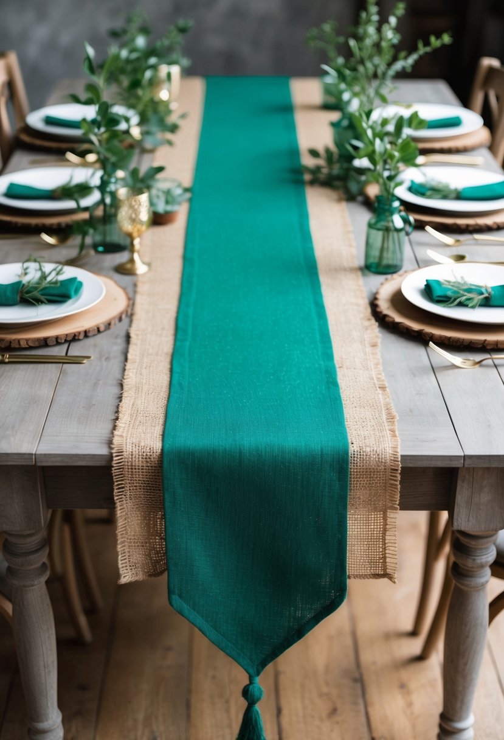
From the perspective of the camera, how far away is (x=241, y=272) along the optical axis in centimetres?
175

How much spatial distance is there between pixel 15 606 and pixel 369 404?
0.67 metres

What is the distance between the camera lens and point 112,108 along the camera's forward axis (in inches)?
103

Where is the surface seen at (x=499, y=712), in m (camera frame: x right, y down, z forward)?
(0.52, 0.71, 1.83)

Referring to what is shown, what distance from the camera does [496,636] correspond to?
6.70ft

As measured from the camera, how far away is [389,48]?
89.3 inches

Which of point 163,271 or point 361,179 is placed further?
point 361,179

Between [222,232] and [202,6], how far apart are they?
323 cm

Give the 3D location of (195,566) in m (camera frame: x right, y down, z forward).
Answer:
(-0.08, 0.29, 1.28)

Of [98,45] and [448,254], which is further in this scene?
[98,45]

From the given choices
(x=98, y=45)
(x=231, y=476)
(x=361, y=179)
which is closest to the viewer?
(x=231, y=476)

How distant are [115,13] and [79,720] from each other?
384 cm

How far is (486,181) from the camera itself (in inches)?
82.5

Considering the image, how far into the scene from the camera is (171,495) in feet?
4.00

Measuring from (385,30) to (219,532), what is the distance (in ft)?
4.50

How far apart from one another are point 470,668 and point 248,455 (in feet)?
2.08

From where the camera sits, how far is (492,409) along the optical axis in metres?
1.29

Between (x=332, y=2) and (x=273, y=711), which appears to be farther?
(x=332, y=2)

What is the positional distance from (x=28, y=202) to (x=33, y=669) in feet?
3.31

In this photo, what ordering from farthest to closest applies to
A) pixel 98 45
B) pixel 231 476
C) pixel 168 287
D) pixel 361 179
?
pixel 98 45 → pixel 361 179 → pixel 168 287 → pixel 231 476

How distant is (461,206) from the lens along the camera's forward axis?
1.93 m

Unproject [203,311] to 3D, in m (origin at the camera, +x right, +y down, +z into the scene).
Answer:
(-0.09, -0.11, 1.60)

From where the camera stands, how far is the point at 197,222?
2.00 m
